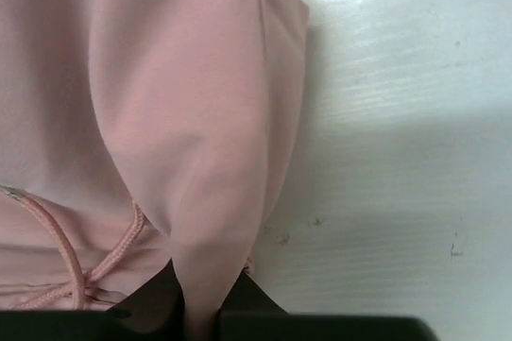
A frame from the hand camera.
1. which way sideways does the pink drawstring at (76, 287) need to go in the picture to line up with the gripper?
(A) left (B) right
(B) right
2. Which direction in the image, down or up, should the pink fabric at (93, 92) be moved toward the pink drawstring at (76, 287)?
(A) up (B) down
(B) down
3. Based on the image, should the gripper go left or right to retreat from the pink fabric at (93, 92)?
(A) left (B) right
(B) right
